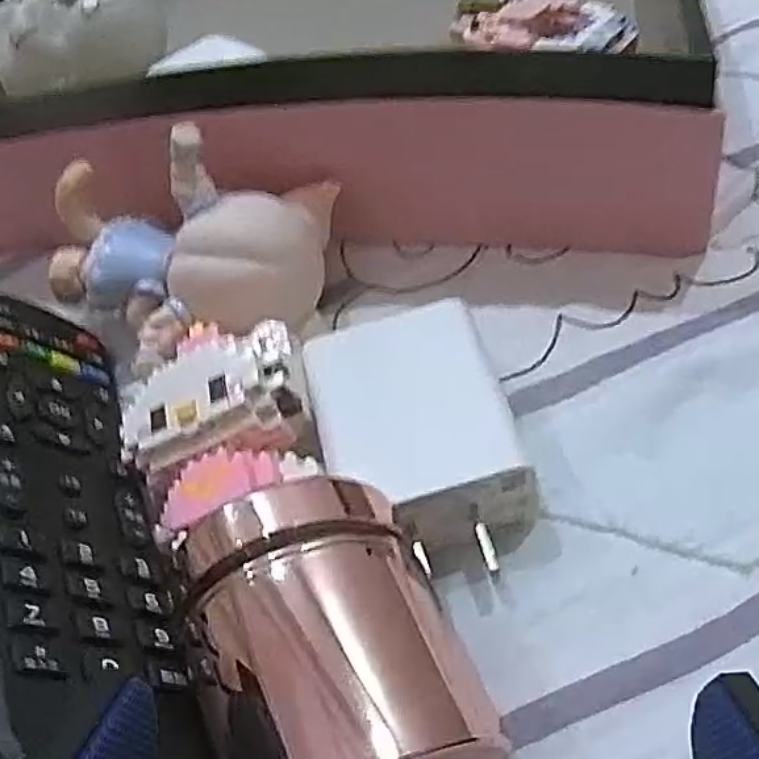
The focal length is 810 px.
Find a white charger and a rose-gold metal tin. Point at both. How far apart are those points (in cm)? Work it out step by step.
White charger: at (409, 404), depth ≈ 16.4 cm
Rose-gold metal tin: at (351, 718), depth ≈ 11.0 cm
Difference across the image ≈ 4.9 cm
Depth difference = 16.4 - 11.0 = 5.4 cm
Distance = √(difference across the image² + depth difference²) = √(4.9² + 5.4²) = 7.3 cm
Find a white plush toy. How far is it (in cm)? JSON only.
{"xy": [109, 36], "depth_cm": 25.5}
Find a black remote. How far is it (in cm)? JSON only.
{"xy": [74, 593], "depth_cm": 13.6}
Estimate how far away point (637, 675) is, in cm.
14.5
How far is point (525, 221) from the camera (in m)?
0.206
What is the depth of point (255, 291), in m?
0.187
